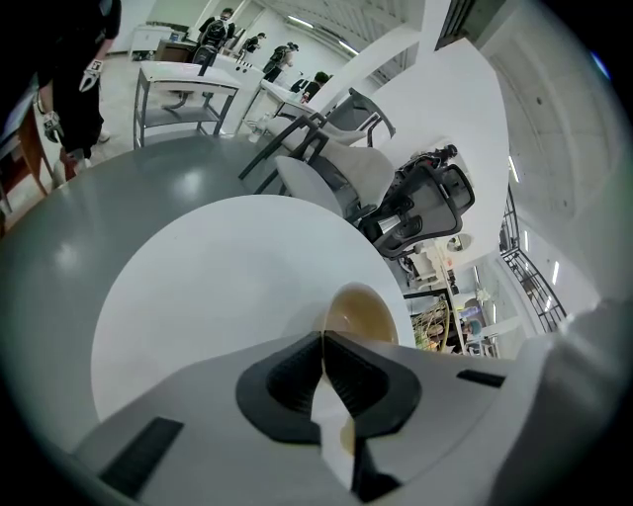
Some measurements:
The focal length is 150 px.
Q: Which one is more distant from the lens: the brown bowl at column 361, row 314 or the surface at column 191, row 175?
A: surface at column 191, row 175
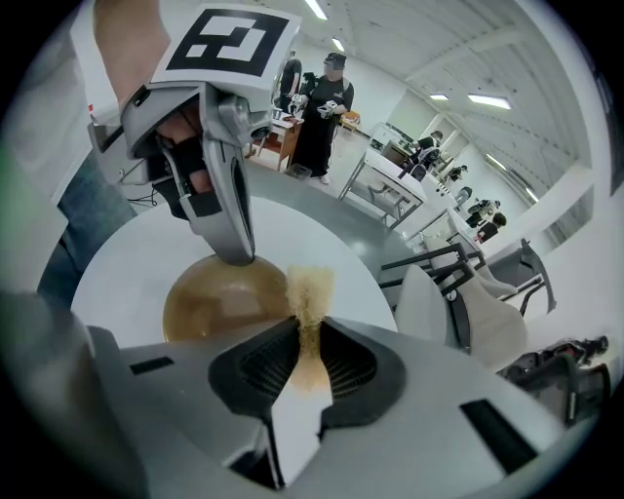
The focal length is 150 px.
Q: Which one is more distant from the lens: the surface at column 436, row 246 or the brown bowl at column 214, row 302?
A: surface at column 436, row 246
